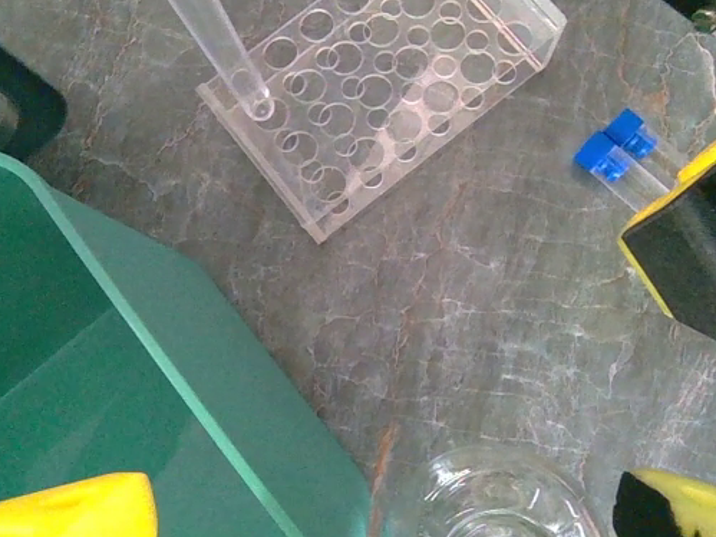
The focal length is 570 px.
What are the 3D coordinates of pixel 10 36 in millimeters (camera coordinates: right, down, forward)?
(-172, -114, 285)

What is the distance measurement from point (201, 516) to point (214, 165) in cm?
15.6

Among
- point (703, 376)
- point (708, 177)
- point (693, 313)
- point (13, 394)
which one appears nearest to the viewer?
point (708, 177)

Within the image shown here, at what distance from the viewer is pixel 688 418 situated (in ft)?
0.751

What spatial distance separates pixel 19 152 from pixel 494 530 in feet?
0.877

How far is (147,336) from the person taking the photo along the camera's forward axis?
12.6 cm

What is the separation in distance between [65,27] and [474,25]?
0.198 metres

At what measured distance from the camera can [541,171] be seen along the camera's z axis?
0.251 metres

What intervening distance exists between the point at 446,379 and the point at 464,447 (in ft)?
0.096

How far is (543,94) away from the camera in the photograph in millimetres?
256

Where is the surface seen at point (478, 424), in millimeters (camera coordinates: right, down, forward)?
(51, 66, 236)

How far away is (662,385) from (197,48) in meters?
0.261

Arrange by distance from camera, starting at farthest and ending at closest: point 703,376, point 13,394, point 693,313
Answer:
point 13,394, point 703,376, point 693,313

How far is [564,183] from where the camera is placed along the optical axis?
0.818 ft

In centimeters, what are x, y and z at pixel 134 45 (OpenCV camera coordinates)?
(-10.8, -10.8, 27.9)

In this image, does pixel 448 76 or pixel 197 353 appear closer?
pixel 197 353

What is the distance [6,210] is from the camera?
160 mm

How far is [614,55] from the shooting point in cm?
25.6

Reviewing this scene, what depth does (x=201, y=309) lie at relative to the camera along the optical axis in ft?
0.626

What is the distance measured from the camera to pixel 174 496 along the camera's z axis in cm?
24.0

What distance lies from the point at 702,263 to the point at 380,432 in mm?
143

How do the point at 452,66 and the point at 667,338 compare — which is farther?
the point at 452,66

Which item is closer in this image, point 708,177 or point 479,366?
point 708,177
